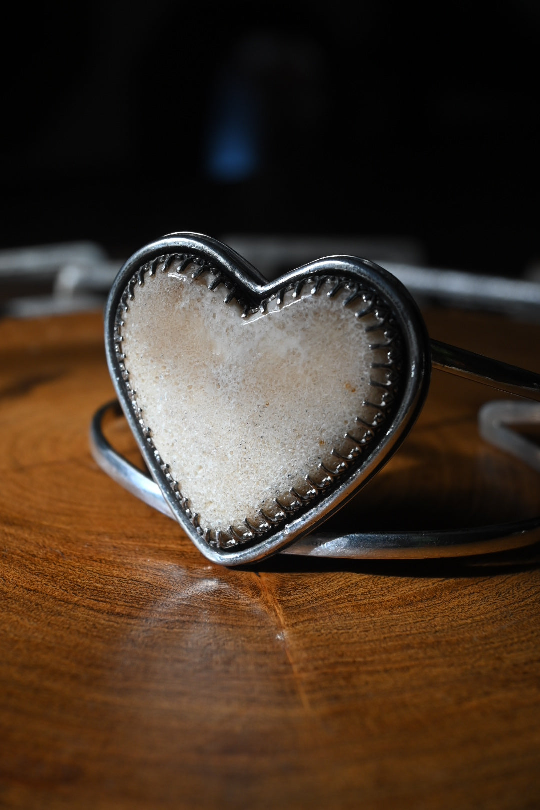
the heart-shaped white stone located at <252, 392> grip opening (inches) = 1.0
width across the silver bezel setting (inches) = 1.1
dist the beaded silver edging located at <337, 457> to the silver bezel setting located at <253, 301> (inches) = 0.6
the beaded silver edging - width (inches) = 1.0
